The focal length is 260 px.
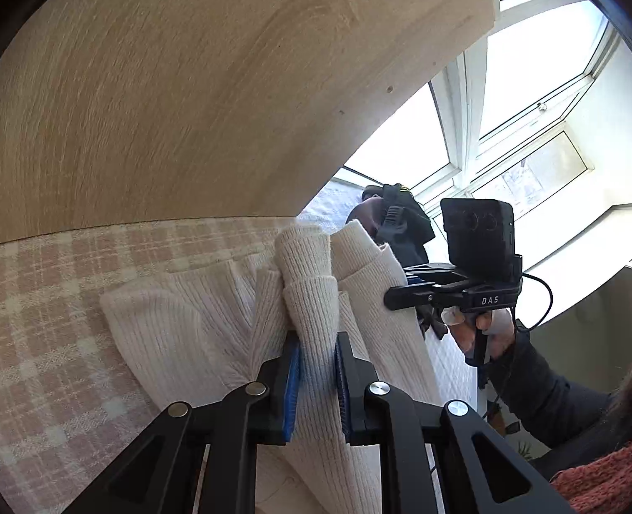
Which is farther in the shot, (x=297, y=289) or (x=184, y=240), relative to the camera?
(x=184, y=240)

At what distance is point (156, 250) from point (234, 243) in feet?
0.286

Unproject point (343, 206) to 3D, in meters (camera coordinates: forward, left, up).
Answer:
(0.511, -0.056, 0.102)

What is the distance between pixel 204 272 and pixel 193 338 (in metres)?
0.063

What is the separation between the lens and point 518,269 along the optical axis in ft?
0.702

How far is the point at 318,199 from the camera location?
1.475 ft

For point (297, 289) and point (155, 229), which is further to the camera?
point (155, 229)

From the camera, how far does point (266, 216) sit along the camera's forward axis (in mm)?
325

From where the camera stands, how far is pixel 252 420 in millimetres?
61

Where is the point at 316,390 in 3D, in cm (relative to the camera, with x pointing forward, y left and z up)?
(9.8, 0.0, -5.7)

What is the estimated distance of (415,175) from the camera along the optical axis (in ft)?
3.320

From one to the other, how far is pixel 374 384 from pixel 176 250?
7.73 inches

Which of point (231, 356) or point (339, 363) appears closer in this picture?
point (339, 363)

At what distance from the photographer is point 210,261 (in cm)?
22.3

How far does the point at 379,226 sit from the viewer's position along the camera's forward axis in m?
0.425

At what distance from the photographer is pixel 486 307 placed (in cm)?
19.6

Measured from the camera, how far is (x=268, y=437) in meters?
0.058

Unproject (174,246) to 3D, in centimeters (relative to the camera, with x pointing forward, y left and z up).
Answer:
(20.1, 12.5, 1.1)

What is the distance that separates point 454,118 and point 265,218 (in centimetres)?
57.2

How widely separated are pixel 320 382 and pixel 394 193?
1.653 feet

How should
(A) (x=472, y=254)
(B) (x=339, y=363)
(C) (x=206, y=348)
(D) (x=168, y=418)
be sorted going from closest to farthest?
1. (D) (x=168, y=418)
2. (B) (x=339, y=363)
3. (C) (x=206, y=348)
4. (A) (x=472, y=254)

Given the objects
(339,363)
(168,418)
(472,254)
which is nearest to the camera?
(168,418)

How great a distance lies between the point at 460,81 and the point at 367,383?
0.589m
